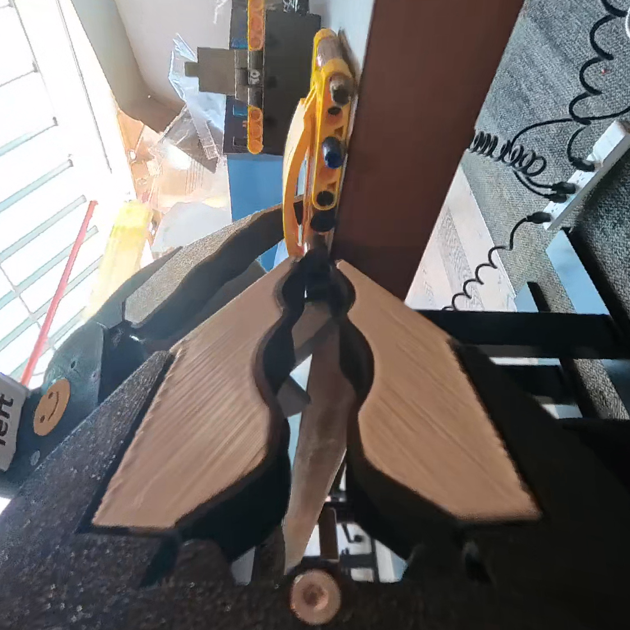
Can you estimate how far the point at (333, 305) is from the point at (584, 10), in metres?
1.263 m

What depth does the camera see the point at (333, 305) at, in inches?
5.2 in

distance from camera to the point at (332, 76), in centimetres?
11.4 cm

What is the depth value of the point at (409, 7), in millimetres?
93 mm

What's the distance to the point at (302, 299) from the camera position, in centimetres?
13.1 cm

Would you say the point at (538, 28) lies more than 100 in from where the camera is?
No

